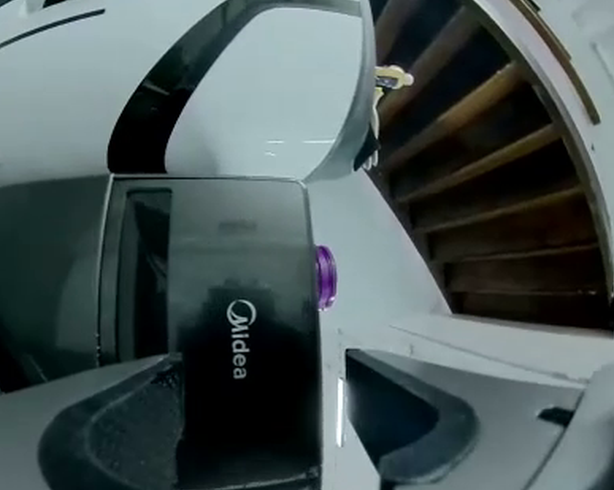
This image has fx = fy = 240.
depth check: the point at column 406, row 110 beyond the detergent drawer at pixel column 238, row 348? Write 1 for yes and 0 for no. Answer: 1
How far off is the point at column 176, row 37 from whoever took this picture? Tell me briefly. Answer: From the viewpoint of this photo, the point at column 176, row 37 is 24.4 centimetres away.
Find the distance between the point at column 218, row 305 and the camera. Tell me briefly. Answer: The camera is separated from the point at column 218, row 305 by 12.8 centimetres.
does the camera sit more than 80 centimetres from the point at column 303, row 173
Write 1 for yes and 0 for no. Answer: 0
